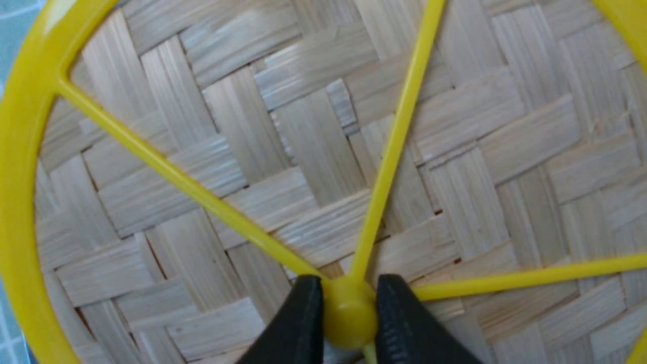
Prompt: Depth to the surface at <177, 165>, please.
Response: Somewhere near 11.9 cm.

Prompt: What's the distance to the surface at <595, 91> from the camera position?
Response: The depth is 11.8 cm.

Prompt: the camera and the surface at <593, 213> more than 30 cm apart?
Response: No.

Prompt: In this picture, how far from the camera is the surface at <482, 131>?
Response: Looks like 11.6 cm.

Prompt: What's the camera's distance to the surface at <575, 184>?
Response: Roughly 11.8 cm.

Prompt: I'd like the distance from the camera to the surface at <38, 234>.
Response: The depth is 12.6 cm.

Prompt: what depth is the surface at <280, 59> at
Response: Approximately 11.5 cm.

